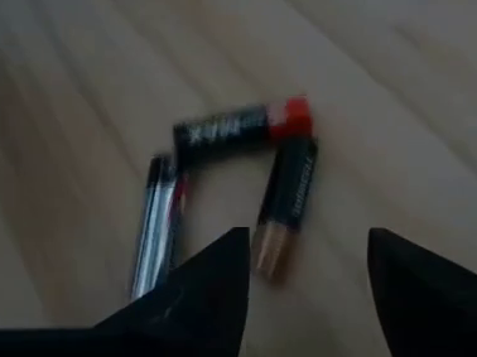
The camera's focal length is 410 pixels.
how long the dark cylindrical battery at pixel (282, 207) is?
A. 0.081 m
B. 0.137 m
C. 0.028 m
D. 0.047 m
D
The dark cylindrical battery at pixel (282, 207) — depth?
A. 0.201 m
B. 0.130 m
B
Tell me how wide the dark cylindrical battery at pixel (282, 207) is.
0.013 m.
